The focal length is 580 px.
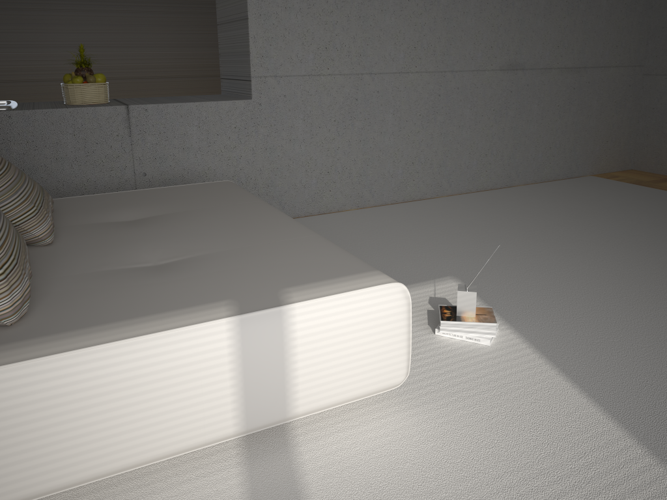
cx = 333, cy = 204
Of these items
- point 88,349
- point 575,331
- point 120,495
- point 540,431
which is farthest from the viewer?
point 575,331

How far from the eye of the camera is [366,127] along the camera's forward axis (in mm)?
5053

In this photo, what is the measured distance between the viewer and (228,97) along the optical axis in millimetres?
4768

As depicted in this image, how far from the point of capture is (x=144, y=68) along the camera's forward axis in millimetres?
7968

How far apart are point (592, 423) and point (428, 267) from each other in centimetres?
167

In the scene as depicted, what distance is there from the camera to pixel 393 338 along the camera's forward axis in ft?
6.94

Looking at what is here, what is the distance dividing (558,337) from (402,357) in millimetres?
1024

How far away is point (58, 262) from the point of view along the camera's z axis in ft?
7.78

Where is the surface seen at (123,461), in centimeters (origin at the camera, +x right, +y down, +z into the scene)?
(-64, 78, 175)

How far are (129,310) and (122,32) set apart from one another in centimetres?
678

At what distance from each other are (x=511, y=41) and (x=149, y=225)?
13.6ft

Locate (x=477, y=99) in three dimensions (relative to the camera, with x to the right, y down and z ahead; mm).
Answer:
(1388, -1001, 5539)

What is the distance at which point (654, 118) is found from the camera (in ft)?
21.2

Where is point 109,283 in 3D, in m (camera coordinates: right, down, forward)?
(-0.83, 0.30, 2.14)

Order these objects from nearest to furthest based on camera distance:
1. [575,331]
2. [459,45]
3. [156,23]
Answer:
[575,331], [459,45], [156,23]

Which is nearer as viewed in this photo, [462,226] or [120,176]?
[120,176]

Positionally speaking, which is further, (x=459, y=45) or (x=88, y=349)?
(x=459, y=45)

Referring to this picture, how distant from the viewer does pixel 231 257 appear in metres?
2.40

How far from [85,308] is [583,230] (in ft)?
12.2

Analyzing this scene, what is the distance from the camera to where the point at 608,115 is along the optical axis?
641 centimetres

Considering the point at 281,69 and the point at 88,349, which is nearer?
the point at 88,349

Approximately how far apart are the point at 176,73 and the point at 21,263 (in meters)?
6.67

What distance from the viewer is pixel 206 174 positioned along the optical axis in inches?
177
